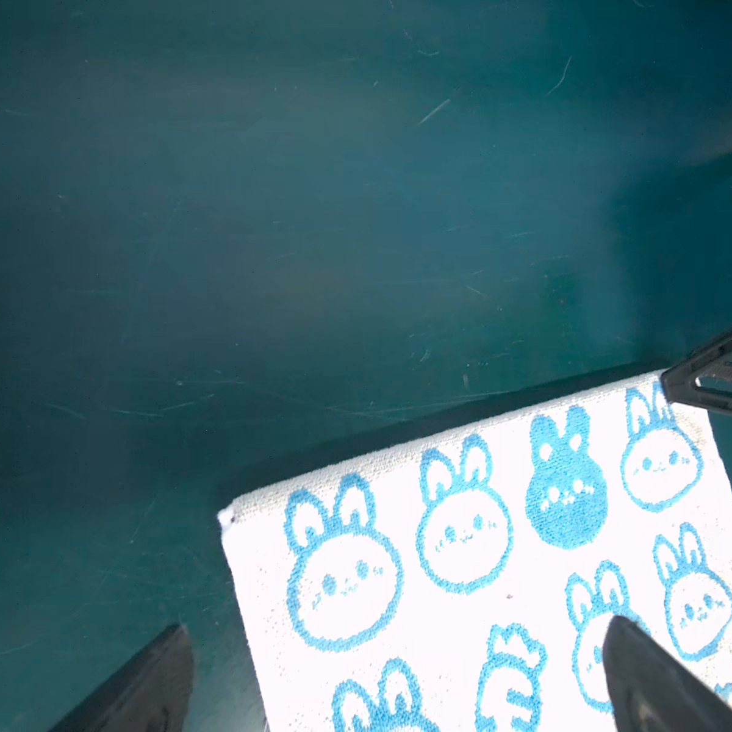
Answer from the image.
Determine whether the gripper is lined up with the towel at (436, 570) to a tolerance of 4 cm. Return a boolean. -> false
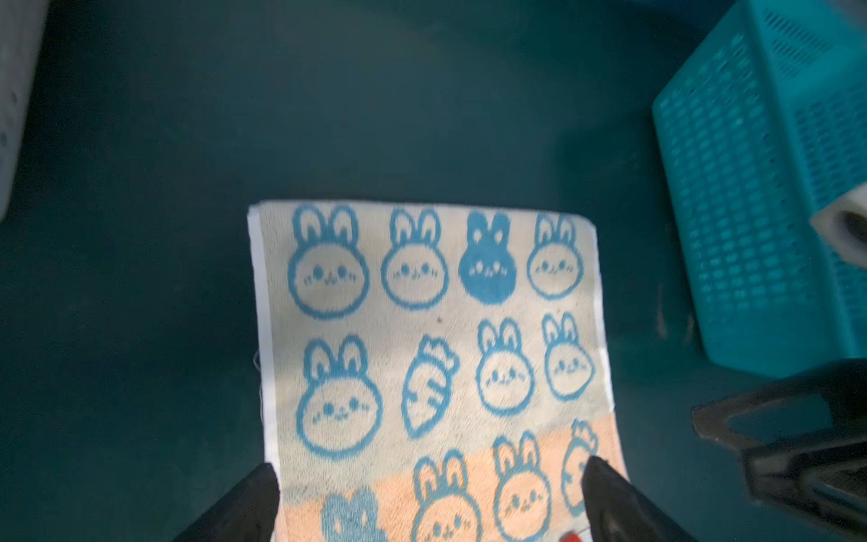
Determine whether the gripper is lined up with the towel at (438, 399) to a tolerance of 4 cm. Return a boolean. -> false
